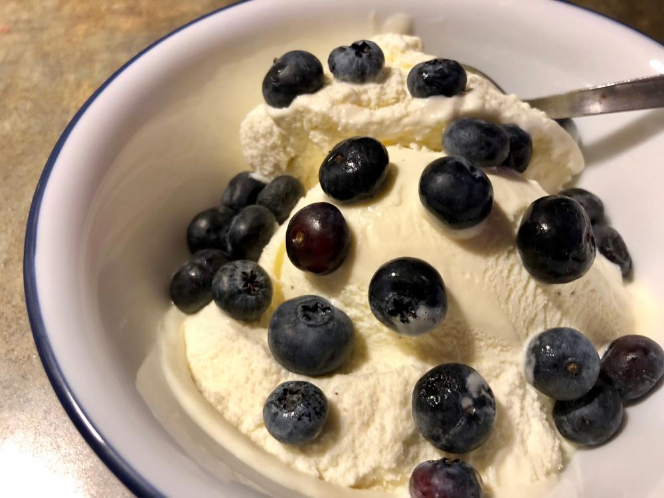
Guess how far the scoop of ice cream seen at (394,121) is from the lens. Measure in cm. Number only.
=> 16.8
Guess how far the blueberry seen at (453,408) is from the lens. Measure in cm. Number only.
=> 14.0
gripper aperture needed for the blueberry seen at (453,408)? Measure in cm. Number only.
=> 1.5
